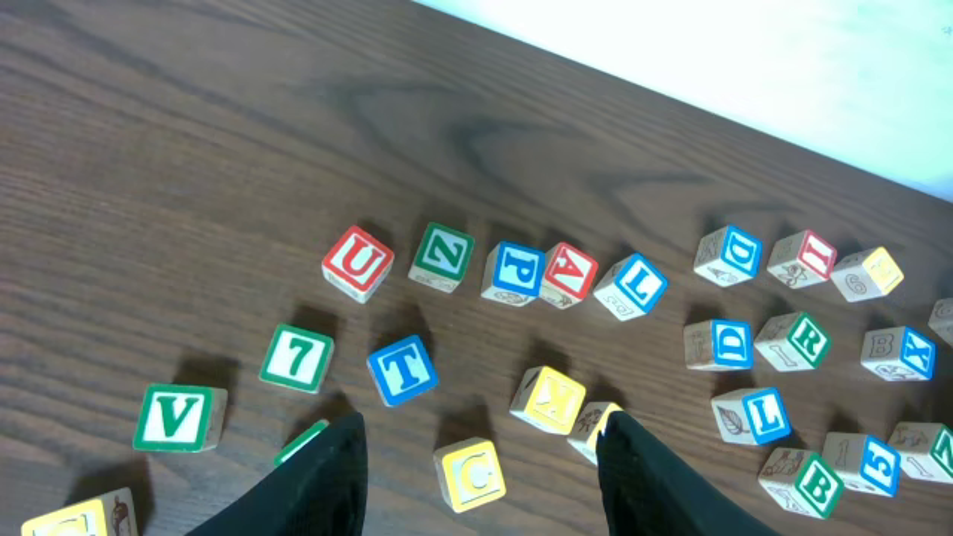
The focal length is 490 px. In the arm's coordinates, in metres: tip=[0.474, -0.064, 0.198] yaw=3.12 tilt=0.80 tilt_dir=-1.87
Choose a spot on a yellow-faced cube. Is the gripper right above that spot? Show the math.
Yellow-faced cube: at (551, 393)
Where the gripper would land: (384, 426)
Offset right in the picture ≈ 0.091 m
Offset up in the picture ≈ 0.019 m
Picture right, in the arm's axes = (cos(yaw), sin(yaw)) = (cos(3.12), sin(3.12)) = (-1.000, 0.022)
Picture up, in the arm's axes = (-sin(yaw), cos(yaw)) = (-0.022, -1.000)
Move = offset right * picture right + offset up * picture up = 0.091 * (-1.000, 0.022) + 0.019 * (-0.022, -1.000) = (-0.091, -0.017) m
Goal = tip + move = (0.474, -0.064) + (-0.091, -0.017) = (0.383, -0.081) m
Length of the move = sqrt((-0.091)^2 + (-0.017)^2) = 0.093 m
Lined up (within 0.02 m)? 0.093 >= 0.02, so no
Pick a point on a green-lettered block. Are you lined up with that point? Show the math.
Green-lettered block: at (303, 349)
Where the gripper would land: (384, 426)
Offset right in the picture ≈ -0.048 m
Offset up in the picture ≈ 0.038 m
Picture right, in the arm's axes = (cos(yaw), sin(yaw)) = (cos(3.12), sin(3.12)) = (-1.000, 0.022)
Picture up, in the arm's axes = (-sin(yaw), cos(yaw)) = (-0.022, -1.000)
Move = offset right * picture right + offset up * picture up = -0.048 * (-1.000, 0.022) + 0.038 * (-0.022, -1.000) = (0.047, -0.039) m
Goal = tip + move = (0.474, -0.064) + (0.047, -0.039) = (0.521, -0.103) m
Length of the move = sqrt(0.047^2 + (-0.039)^2) = 0.061 m
Lined up (within 0.02 m)? 0.061 >= 0.02, so no
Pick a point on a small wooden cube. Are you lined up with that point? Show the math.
Small wooden cube: at (465, 460)
Where the gripper would land: (384, 426)
Offset right in the picture ≈ 0.040 m
Offset up in the picture ≈ -0.017 m
Picture right, in the arm's axes = (cos(yaw), sin(yaw)) = (cos(3.12), sin(3.12)) = (-1.000, 0.022)
Picture up, in the arm's axes = (-sin(yaw), cos(yaw)) = (-0.022, -1.000)
Move = offset right * picture right + offset up * picture up = 0.040 * (-1.000, 0.022) + (-0.017) * (-0.022, -1.000) = (-0.040, 0.018) m
Goal = tip + move = (0.474, -0.064) + (-0.040, 0.018) = (0.434, -0.046) m
Length of the move = sqrt((-0.040)^2 + 0.018^2) = 0.044 m
Lined up (within 0.02 m)? 0.044 >= 0.02, so no
